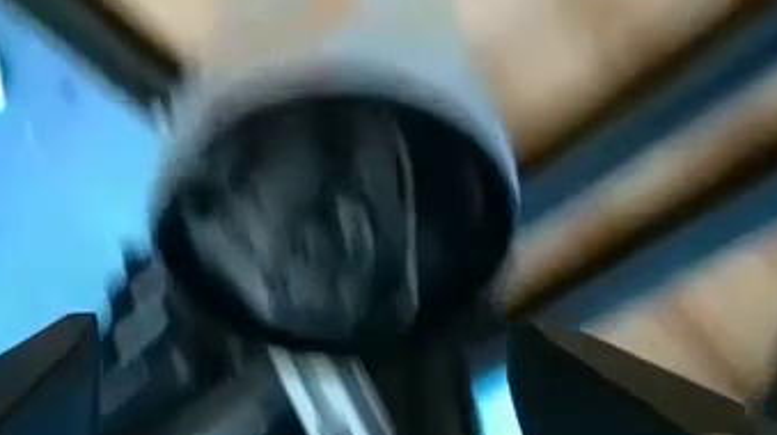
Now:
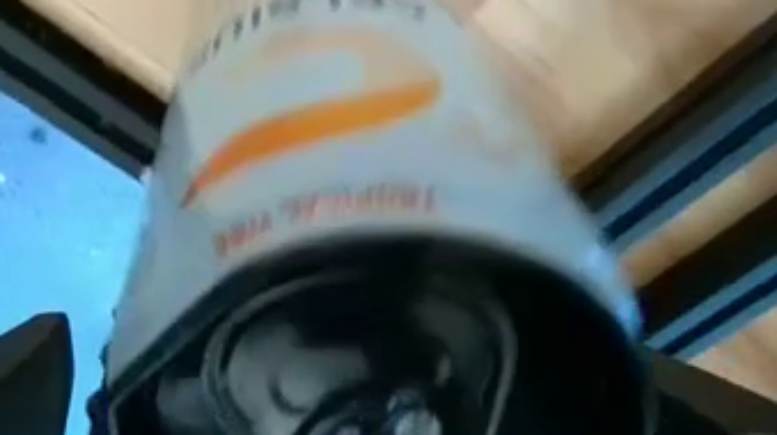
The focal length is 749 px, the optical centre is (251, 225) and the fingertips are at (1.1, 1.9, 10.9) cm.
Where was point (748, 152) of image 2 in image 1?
[673, 140]
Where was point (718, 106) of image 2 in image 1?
[645, 97]
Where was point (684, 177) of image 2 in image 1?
[617, 157]
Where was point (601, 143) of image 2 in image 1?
[550, 121]
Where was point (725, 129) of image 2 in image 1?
[650, 117]
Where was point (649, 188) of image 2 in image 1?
[587, 163]
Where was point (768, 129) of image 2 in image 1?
[691, 121]
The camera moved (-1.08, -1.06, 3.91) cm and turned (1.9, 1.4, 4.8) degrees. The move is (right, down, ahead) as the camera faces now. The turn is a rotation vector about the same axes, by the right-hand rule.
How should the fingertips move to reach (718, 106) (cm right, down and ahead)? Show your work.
In image 1: (645, 97)
Lens distortion: small
Without the rotation = (645, 97) rotated by (-1.9, -1.4, -4.8) degrees = (609, 93)
Disparity in x = 609 - 718 = -109 px
Pixels from centre = 609 - 251 = 358 px
Depth = (focal length * move right - pixels from centre * move ahead) / disparity = (749 * (-1.08) - 358 * 3.91) / (-109) = (-808.92 - 1399.78) / (-109) = -2208.7 / (-109) = 20.3 cm
Right of the camera ≈ 12.8 cm
Down from the camera ≈ -3.3 cm
From the fingertips = (right, down, depth) - fingertips = (12.8, -3.3, 20.3) - (1.1, 1.9, 10.9) = (11.7, -5.2, 9.4) cm
Between the fingers? no
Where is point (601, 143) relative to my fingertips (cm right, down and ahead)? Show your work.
In image 1: (550, 121)
Lens distortion: small
Without the rotation = (550, 121) rotated by (-1.9, -1.4, -4.8) degrees = (519, 124)
Disparity in x = 519 - 601 = -82 px
Pixels from centre = 519 - 251 = 268 px
Depth = (focal length * move right - pixels from centre * move ahead) / disparity = (749 * (-1.08) - 268 * 3.91) / (-82) = (-808.92 - 1047.88) / (-82) = -1856.8 / (-82) = 22.6 cm
Right of the camera = (x - centre x) * depth / focal length = (601 - 251) * 22.6 / 749 = 10.6 cm
Down from the camera = (y - centre y) * depth / focal length = (143 - 225) * 22.6 / 749 = -2.5 cm
From the fingertips = (right, down, depth) - fingertips = (10.6, -2.5, 22.6) - (1.1, 1.9, 10.9) = (9.5, -4.4, 11.7) cm
Between the fingers? no
